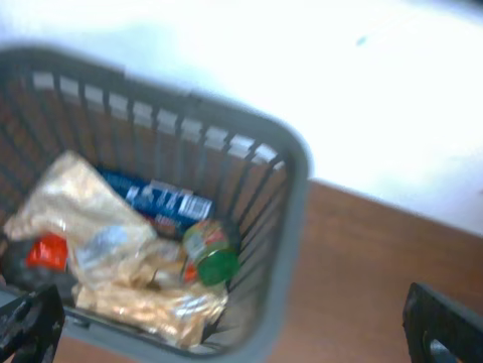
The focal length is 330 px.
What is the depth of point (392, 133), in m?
0.565
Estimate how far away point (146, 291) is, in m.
0.496
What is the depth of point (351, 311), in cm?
59.0
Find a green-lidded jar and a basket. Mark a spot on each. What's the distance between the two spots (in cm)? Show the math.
Green-lidded jar: at (209, 247), depth ≈ 48.9 cm
Basket: at (34, 104), depth ≈ 47.5 cm
Gap in the image plane ≈ 33.2 cm
Depth gap = 48.9 - 47.5 = 1.4 cm
Straight-line distance = √(gap in the image plane² + depth gap²) = √(33.2² + 1.4²) = 33.2 cm
